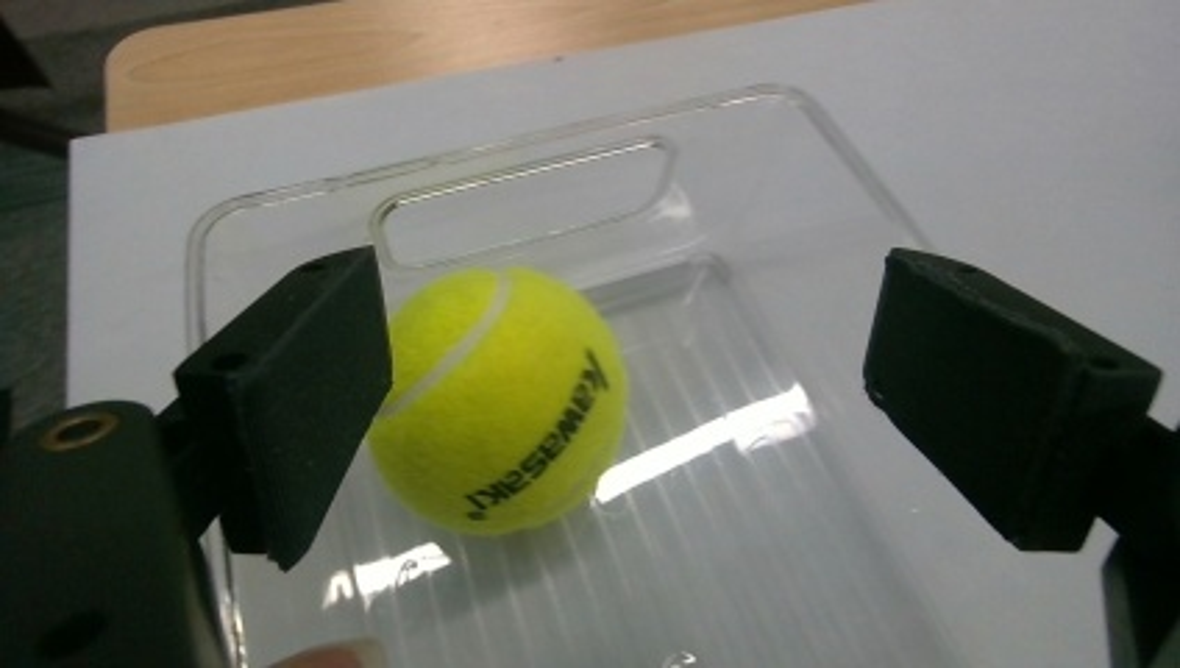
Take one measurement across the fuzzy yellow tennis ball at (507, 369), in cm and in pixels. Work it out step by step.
Actual size ~ 6.3 cm
Edge pixels: (475, 532), (528, 267)
Size in pixels = sqrt((528 - 475)**2 + (532 - 267)**2) = 270 px
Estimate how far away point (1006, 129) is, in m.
0.281
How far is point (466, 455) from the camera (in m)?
0.127
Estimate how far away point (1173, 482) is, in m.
0.062
